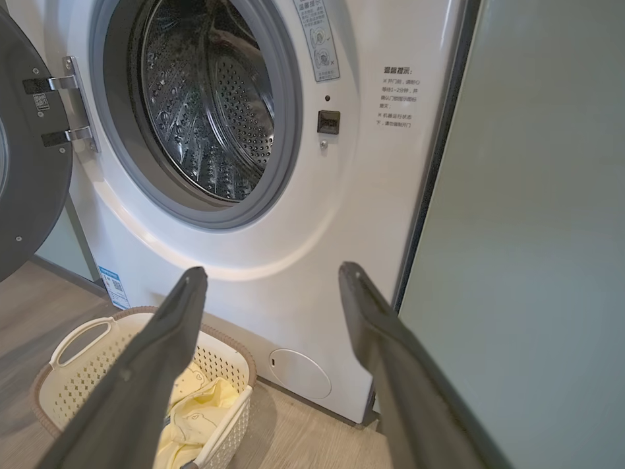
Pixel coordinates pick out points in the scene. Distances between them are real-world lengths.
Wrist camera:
Between the spot at pixel 423,19 and the spot at pixel 328,368, the distance is 43.1 centimeters.
From the spot at pixel 460,156 to the spot at pixel 437,178 it is 2.5 centimeters.
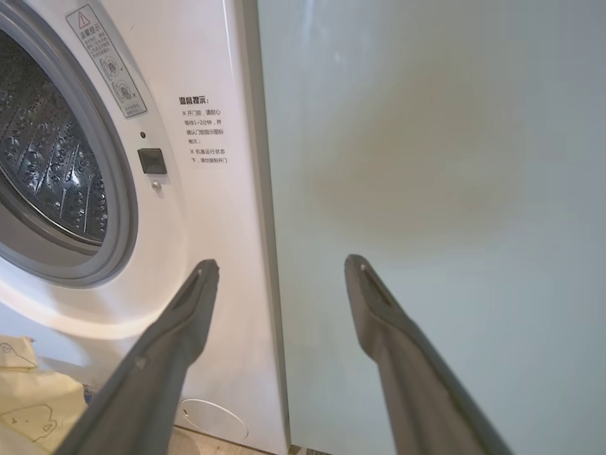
Between the round cap located at 211,416 and the pale green cabinet panel located at 449,189, the distance is 43.9 centimeters.
From the spot at pixel 564,340 to the spot at pixel 415,145 it is 20.4 centimeters.
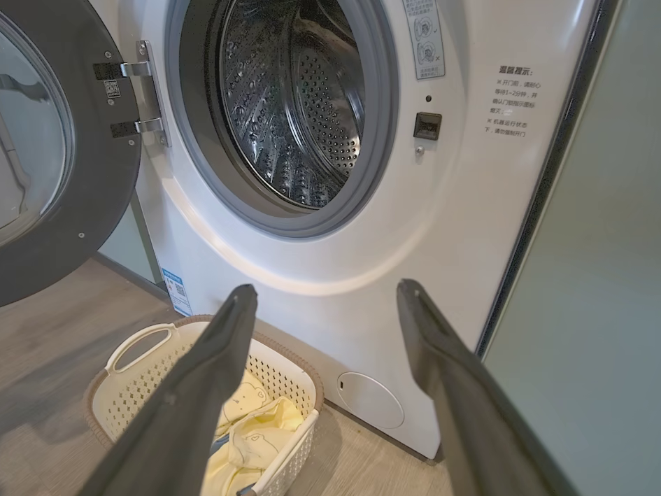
Between the washing machine located at 315,277 and the spot at pixel 595,159, the distance is 32.5 centimeters.
From the spot at pixel 111,19 to the spot at pixel 352,250 it is 43.4 centimeters.
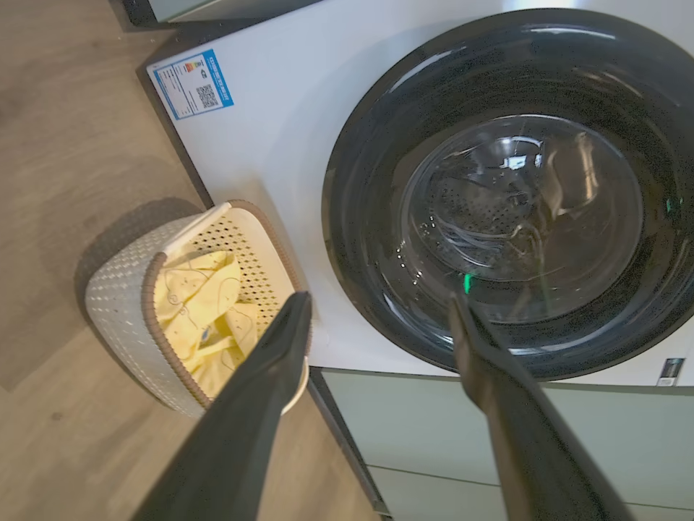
Between the spot at pixel 346,59 and the door located at 535,71, the distance is 20.2 centimeters.
From the spot at pixel 585,275 to the spot at pixel 419,189 it is 24.4 centimeters.
